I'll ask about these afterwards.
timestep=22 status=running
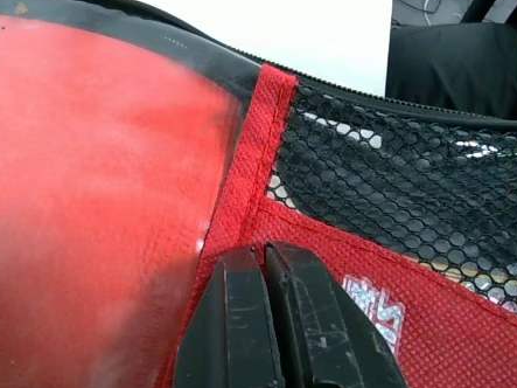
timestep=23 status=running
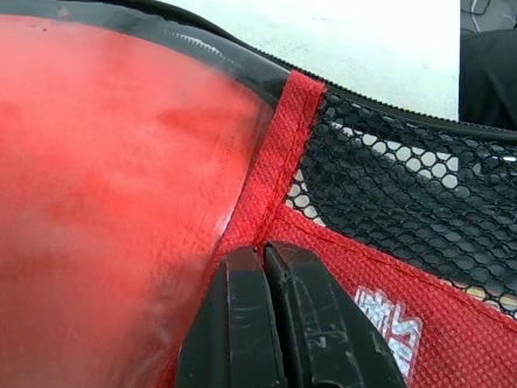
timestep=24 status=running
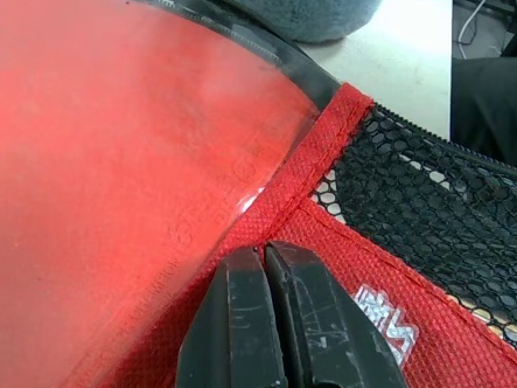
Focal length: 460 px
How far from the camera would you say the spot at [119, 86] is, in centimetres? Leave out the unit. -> 13.3
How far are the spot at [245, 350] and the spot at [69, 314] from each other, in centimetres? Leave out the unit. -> 4.5
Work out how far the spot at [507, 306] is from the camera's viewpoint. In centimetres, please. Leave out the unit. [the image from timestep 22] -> 11.6
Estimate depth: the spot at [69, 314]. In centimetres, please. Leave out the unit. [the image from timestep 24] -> 8.9
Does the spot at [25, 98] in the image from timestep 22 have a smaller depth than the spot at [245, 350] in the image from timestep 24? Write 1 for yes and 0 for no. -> 0
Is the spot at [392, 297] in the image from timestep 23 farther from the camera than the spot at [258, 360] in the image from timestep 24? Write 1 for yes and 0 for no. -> 1
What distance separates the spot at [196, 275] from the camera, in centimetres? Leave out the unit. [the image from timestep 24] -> 10.5
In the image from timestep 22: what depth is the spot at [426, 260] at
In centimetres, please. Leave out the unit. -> 11.8
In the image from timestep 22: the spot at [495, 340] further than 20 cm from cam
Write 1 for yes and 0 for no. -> 0
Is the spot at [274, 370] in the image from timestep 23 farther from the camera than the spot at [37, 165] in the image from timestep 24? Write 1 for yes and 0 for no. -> 0
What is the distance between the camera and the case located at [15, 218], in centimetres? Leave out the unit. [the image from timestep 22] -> 9.9
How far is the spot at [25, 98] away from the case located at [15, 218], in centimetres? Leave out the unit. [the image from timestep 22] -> 3.5
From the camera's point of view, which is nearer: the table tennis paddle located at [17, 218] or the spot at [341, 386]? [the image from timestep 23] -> spot at [341, 386]
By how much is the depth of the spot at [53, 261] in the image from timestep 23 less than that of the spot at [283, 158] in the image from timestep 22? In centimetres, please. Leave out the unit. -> 2.3
